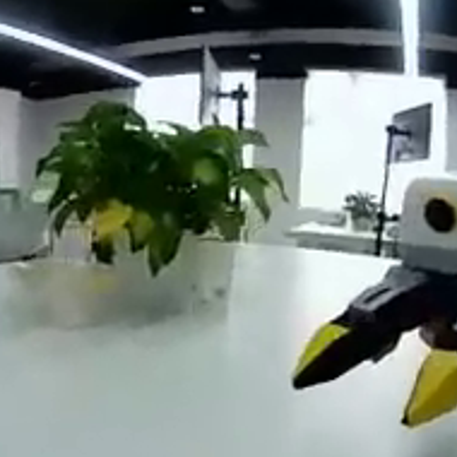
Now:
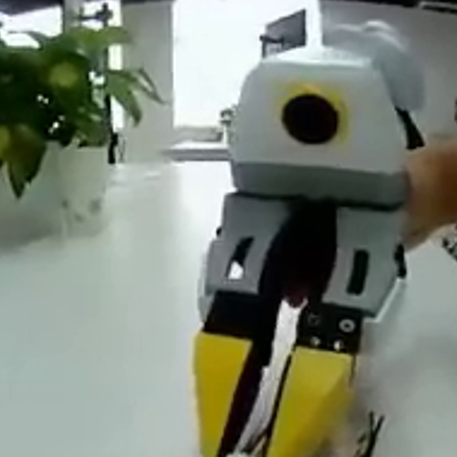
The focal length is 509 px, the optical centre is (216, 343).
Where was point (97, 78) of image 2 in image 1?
[233, 176]
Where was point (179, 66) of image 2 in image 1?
[307, 146]
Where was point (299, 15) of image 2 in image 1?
[425, 108]
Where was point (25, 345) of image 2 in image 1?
[154, 414]
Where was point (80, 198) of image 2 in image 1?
[208, 283]
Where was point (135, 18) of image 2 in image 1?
[268, 94]
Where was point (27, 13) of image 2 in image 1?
[164, 76]
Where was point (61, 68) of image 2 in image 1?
[202, 164]
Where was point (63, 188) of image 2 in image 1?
[194, 272]
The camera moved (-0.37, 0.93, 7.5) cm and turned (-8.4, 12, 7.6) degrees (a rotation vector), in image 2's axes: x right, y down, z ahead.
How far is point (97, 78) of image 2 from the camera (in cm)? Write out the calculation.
In image 1: (233, 176)
Lens distortion: too large to triangulate
Estimated depth ≈ 59.6 cm
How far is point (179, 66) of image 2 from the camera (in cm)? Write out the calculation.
In image 1: (307, 146)
Lens distortion: too large to triangulate
Estimated depth ≈ 498.2 cm
